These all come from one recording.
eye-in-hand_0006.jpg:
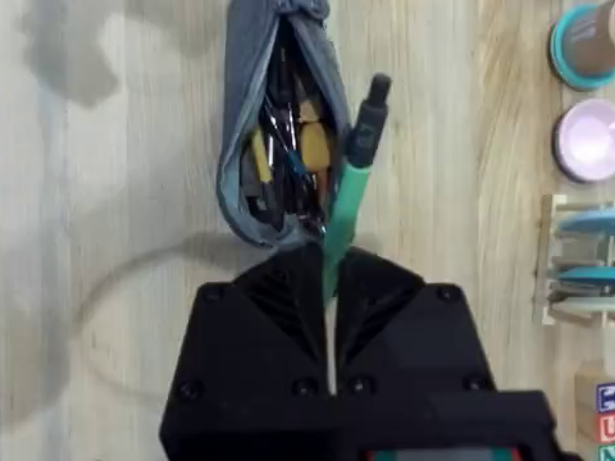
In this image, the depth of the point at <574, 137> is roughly 0.447 meters.
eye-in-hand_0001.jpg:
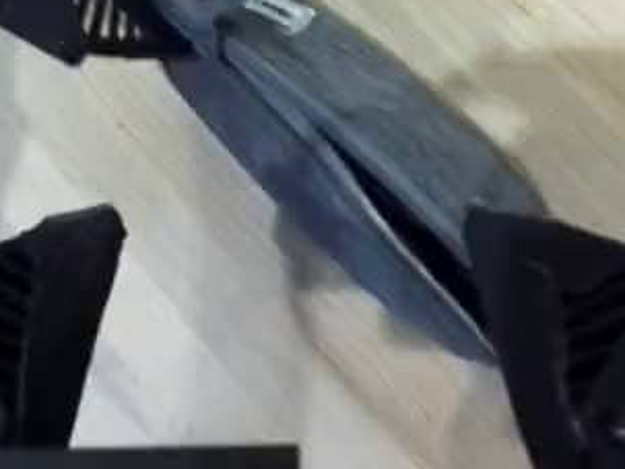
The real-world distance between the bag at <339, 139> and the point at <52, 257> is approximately 0.153 meters.
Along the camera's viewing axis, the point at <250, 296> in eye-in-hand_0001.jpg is 0.406 meters out.
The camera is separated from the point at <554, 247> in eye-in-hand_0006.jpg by 0.443 meters.
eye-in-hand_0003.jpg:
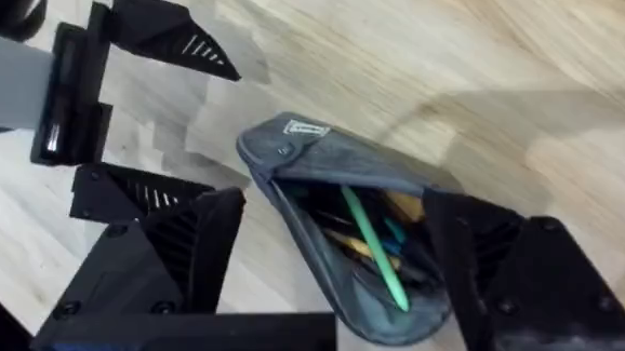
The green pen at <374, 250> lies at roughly 0.324 meters from the camera.
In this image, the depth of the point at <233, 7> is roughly 0.402 meters.
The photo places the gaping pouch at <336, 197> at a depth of 0.343 meters.
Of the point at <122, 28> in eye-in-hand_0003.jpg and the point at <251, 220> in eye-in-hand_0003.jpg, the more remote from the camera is the point at <251, 220> in eye-in-hand_0003.jpg.
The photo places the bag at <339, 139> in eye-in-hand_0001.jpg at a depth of 0.293 meters.
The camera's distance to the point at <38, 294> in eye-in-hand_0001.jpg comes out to 0.150 meters.
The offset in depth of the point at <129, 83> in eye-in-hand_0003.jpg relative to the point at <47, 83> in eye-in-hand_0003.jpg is 0.169 meters.
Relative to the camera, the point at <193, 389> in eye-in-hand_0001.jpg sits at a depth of 0.422 meters.
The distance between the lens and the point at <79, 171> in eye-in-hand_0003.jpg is 0.306 meters.
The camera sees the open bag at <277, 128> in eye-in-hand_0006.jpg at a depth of 0.382 meters.
